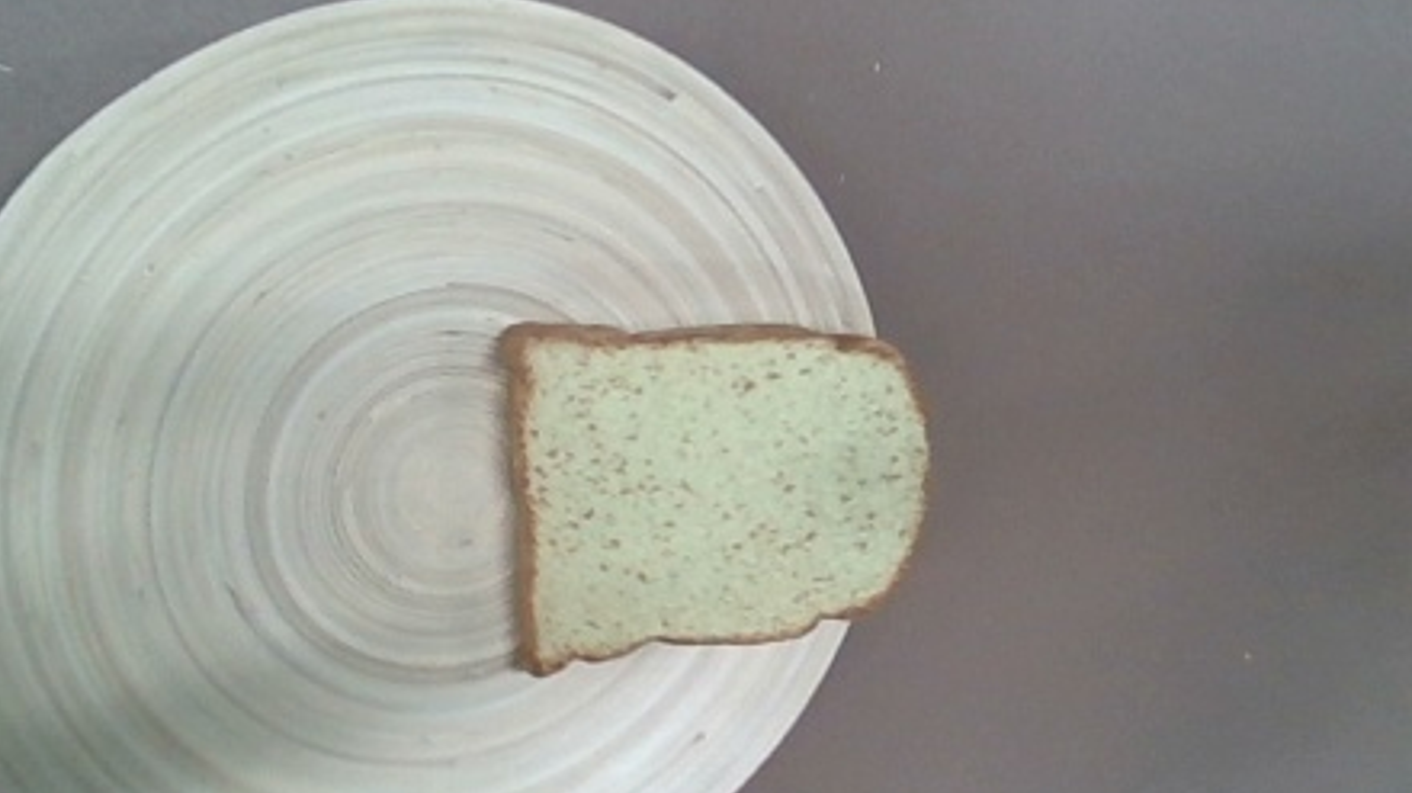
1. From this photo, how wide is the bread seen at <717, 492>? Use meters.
0.141
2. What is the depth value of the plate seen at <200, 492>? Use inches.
14.3
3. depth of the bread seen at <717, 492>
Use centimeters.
41.7
